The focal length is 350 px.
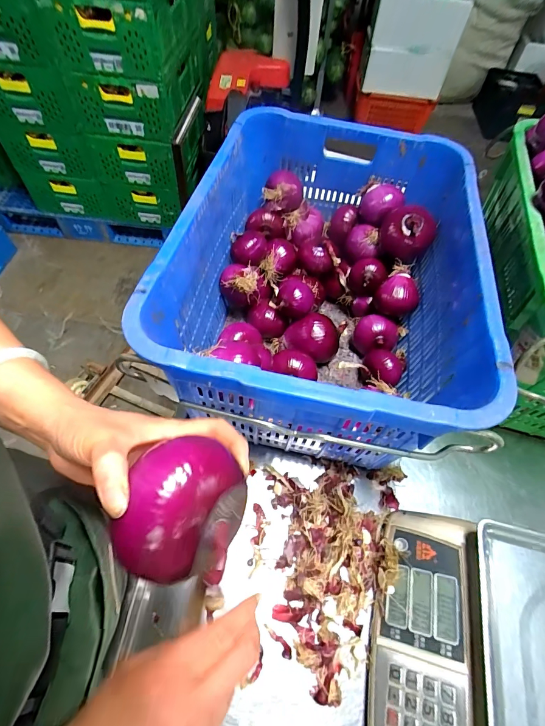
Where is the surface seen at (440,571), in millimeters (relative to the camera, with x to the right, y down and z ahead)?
(226, 280, 469)

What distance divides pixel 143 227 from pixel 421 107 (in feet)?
5.573

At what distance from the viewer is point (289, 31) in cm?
132.9

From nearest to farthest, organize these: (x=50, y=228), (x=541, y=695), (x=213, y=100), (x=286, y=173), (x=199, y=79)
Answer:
(x=541, y=695) < (x=286, y=173) < (x=213, y=100) < (x=199, y=79) < (x=50, y=228)

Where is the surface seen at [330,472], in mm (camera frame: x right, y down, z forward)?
(96, 181, 575)

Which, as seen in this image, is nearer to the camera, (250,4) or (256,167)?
(256,167)

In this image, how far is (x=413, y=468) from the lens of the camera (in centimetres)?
60.8

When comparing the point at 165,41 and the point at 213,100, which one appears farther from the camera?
the point at 213,100

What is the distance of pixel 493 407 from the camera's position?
343 mm

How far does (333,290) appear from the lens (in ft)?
2.429

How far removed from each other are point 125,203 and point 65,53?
559mm

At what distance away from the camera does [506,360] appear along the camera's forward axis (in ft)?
1.242

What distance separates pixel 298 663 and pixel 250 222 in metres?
0.733

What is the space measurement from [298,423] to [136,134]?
1.389 metres

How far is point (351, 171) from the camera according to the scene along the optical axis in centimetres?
71.4

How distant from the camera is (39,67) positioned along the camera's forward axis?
1144mm

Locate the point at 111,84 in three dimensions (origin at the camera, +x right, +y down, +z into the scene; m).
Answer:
(-0.539, -0.932, 1.170)

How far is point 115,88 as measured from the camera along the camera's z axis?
118.1cm

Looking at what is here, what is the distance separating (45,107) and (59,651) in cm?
164.7

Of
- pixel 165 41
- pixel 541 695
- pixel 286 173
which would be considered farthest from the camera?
pixel 165 41

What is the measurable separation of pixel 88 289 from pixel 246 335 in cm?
148.8

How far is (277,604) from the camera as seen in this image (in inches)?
19.28

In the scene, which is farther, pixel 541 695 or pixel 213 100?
pixel 213 100
